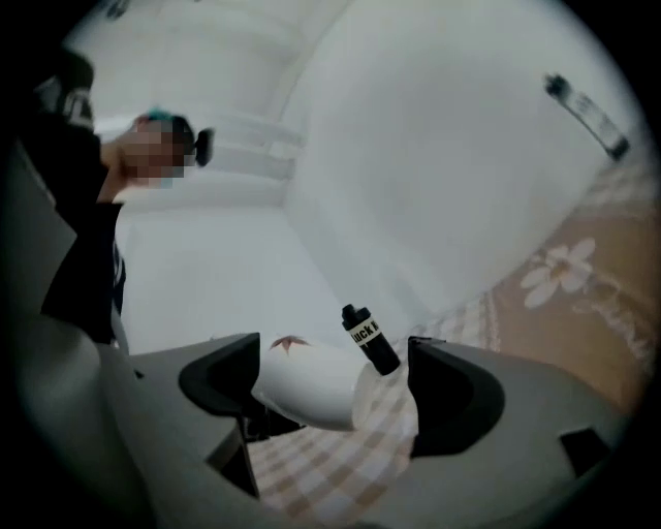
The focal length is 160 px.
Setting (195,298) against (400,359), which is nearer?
(400,359)

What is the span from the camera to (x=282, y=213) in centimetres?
109.1

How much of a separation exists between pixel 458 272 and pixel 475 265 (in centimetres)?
5.7

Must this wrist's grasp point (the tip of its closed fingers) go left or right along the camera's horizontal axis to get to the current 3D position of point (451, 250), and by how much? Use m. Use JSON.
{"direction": "right", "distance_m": 0.372}

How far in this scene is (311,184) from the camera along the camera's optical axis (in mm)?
833

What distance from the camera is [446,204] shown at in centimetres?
39.0

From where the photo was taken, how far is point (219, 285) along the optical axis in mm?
592

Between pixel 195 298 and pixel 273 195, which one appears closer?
pixel 195 298

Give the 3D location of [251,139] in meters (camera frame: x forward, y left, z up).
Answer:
(0.693, 0.458, 0.696)

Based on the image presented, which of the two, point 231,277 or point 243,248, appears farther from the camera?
point 243,248

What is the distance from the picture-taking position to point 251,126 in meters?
0.598

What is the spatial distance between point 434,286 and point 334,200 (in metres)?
0.572

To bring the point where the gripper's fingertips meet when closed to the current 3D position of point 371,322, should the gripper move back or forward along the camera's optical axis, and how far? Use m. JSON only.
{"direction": "forward", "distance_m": 0.293}

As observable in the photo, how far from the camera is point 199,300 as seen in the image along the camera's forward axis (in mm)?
514

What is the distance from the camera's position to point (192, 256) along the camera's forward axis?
0.600m

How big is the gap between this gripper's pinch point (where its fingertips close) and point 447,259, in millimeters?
482

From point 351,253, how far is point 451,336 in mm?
499

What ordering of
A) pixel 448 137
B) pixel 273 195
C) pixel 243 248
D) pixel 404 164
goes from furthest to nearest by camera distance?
pixel 273 195 → pixel 243 248 → pixel 404 164 → pixel 448 137

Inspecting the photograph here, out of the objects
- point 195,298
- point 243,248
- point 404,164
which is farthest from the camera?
point 243,248

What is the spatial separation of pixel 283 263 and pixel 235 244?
0.283 meters

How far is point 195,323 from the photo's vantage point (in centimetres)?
45.5

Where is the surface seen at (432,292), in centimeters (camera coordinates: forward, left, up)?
(46.3, -33.8, -10.5)

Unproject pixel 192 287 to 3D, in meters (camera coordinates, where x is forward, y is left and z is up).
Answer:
(0.525, 0.591, -0.111)

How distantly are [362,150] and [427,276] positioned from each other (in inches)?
22.04

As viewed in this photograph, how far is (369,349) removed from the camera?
38.1 centimetres

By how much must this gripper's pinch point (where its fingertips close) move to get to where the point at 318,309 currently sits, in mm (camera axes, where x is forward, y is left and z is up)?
(629, 56, -180)

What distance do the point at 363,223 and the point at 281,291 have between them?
485 millimetres
